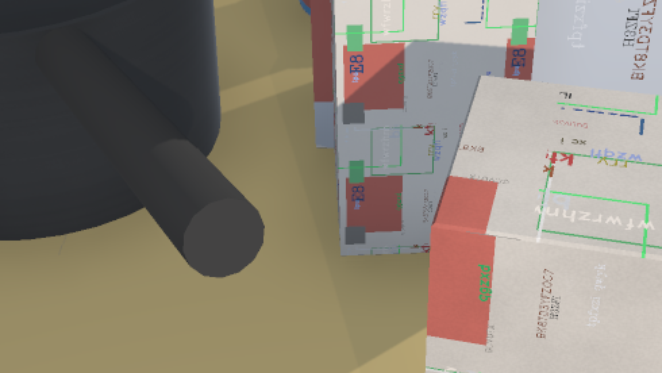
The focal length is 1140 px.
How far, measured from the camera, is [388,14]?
39.2 cm

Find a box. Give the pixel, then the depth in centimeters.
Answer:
(554, 319), 27.1 centimeters

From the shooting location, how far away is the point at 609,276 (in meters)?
0.259

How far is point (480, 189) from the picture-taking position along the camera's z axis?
27.4 centimetres

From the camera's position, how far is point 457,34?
398 mm

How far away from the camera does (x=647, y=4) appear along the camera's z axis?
46.5 centimetres

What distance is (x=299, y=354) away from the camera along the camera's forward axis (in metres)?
0.413
